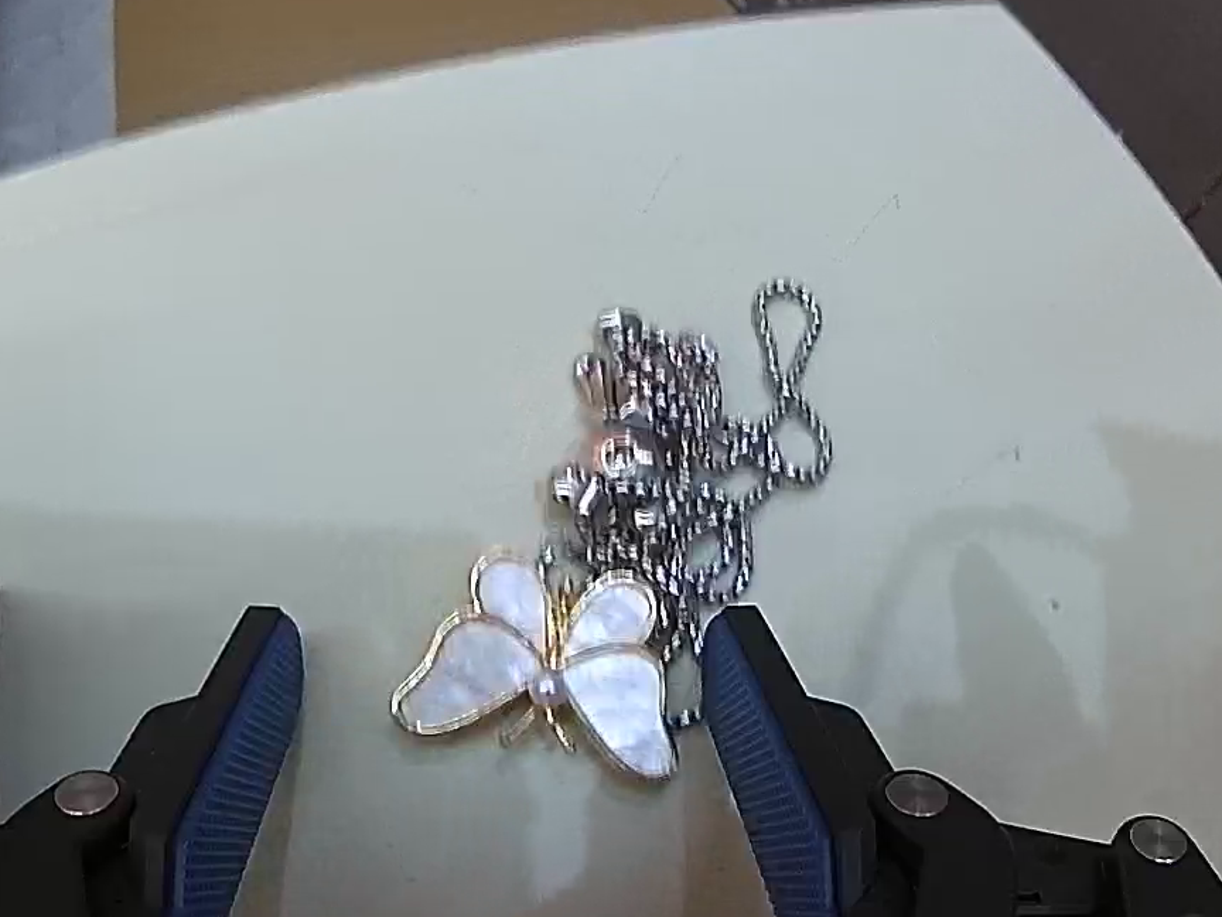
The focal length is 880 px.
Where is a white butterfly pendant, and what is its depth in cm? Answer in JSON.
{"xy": [579, 654], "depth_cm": 12.4}
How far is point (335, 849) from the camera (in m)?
0.110
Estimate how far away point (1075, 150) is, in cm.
18.9
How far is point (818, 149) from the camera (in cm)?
17.9
